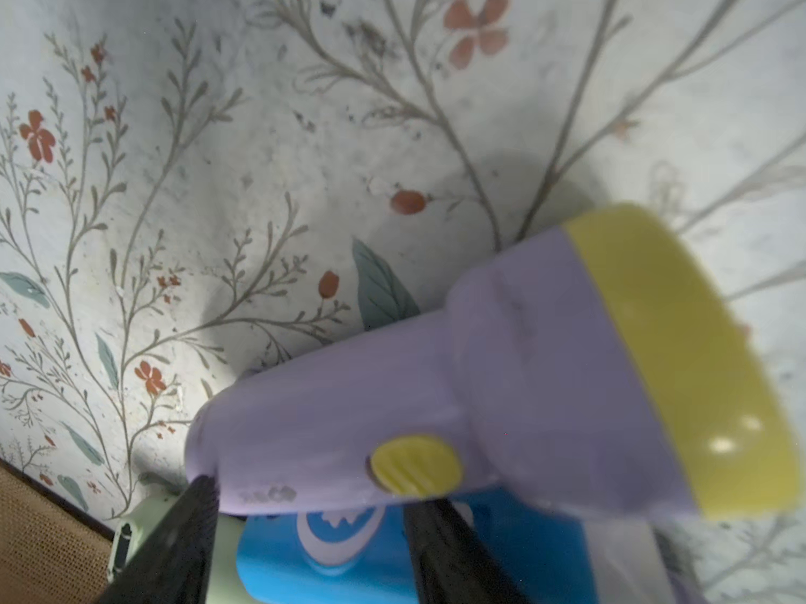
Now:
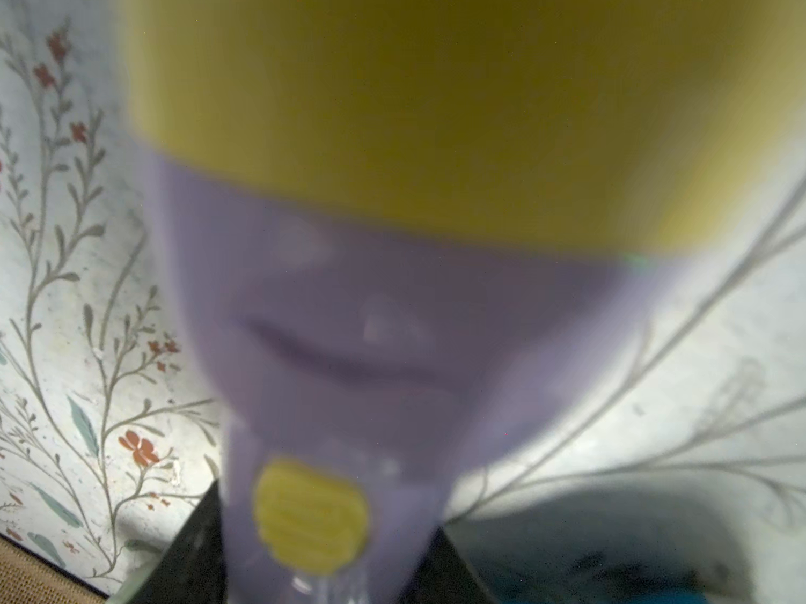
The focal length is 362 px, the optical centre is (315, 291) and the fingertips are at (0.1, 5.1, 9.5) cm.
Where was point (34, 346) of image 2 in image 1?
[71, 289]
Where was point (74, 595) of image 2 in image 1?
[91, 541]
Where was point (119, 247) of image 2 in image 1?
[137, 199]
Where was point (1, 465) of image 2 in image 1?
[39, 406]
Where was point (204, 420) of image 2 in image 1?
[200, 345]
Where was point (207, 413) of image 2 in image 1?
[202, 338]
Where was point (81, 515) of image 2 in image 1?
[103, 451]
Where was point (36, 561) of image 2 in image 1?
[60, 509]
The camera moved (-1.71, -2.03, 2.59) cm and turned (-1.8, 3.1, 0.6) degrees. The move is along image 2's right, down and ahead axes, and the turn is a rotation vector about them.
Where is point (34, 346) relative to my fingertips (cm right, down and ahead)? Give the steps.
In image 1: (71, 289)
Lens distortion: small
With the camera's turn undone = (71, 289) rotated by (1.8, -3.1, -0.6) degrees = (41, 280)
Disparity in y = 280 - 346 = -66 px
Pixels from centre = 280 - 291 = -11 px
Depth = (focal length * move down - pixels from centre * move ahead) / disparity = (362 * (-2.03) - (-11) * 2.59) / (-66) = (-734.86 - (-28.49)) / (-66) = -706.37 / (-66) = 10.7 cm
Right of the camera = (x - centre x) * depth / focal length = (34 - 315) * 10.7 / 362 = -8.3 cm
Down from the camera = (y - centre y) * depth / focal length = (346 - 291) * 10.7 / 362 = 1.6 cm
Offset = (right, down, depth) - fingertips = (-8.3, 1.6, 10.7) - (0.1, 5.1, 9.5) = (-8.4, -3.5, 1.2) cm
Between the fingers? no
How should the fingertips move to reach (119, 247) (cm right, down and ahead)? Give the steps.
In image 1: (137, 199)
Lens distortion: small
With the camera's turn undone = (137, 199) rotated by (1.8, -3.1, -0.6) degrees = (109, 186)
Disparity in y = 186 - 247 = -61 px
Pixels from centre = 186 - 291 = -105 px
Depth = (focal length * move down - pixels from centre * move ahead) / disparity = (362 * (-2.03) - (-105) * 2.59) / (-61) = (-734.86 - (-271.95)) / (-61) = -462.91 / (-61) = 7.6 cm
Right of the camera = (x - centre x) * depth / focal length = (119 - 315) * 7.6 / 362 = -4.1 cm
Down from the camera = (y - centre y) * depth / focal length = (247 - 291) * 7.6 / 362 = -0.9 cm
Offset = (right, down, depth) - fingertips = (-4.1, -0.9, 7.6) - (0.1, 5.1, 9.5) = (-4.2, -6.0, -1.9) cm
Between the fingers? no
